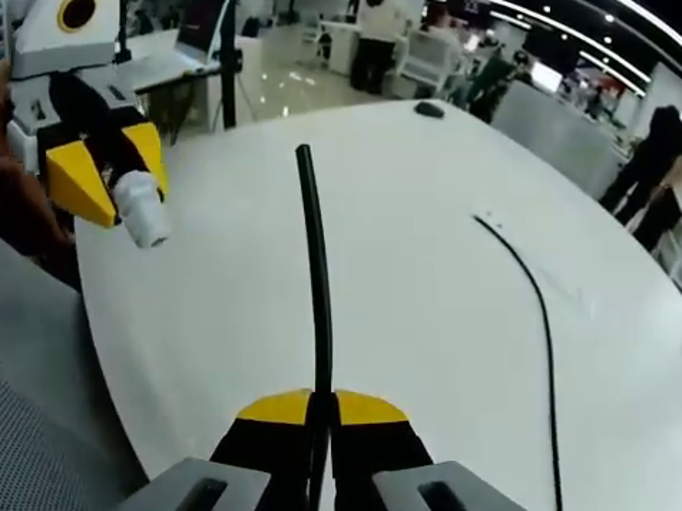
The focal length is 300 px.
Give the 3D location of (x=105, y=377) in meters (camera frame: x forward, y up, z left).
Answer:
(0.210, -0.123, 0.224)

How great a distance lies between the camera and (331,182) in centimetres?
48.5

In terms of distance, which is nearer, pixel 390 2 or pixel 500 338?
pixel 500 338

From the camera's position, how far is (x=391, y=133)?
2.221ft

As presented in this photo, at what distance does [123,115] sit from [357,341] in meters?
0.28

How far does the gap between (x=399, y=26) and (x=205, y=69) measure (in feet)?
10.37

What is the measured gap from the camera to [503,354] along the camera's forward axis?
0.31m

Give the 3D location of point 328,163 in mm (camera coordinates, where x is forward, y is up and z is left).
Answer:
(527, 164, 20)

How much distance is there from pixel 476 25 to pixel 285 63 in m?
2.72

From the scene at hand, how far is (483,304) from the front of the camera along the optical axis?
36.4 cm

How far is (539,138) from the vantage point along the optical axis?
0.85m

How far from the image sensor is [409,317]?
13.08 inches

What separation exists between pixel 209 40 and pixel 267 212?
1.179 feet

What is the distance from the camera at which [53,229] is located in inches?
20.73

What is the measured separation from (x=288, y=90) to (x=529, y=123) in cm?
277.4

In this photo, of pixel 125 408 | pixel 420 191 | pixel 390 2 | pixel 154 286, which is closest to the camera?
pixel 125 408

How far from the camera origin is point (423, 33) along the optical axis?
2190mm

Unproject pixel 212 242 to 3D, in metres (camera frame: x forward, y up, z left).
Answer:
(0.355, 0.015, 0.160)

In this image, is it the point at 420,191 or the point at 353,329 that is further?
the point at 420,191

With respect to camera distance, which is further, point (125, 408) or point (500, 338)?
point (500, 338)

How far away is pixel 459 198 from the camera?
0.53m

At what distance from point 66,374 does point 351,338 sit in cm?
29.9

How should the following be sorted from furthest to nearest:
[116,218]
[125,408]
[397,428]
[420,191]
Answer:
[420,191]
[125,408]
[116,218]
[397,428]
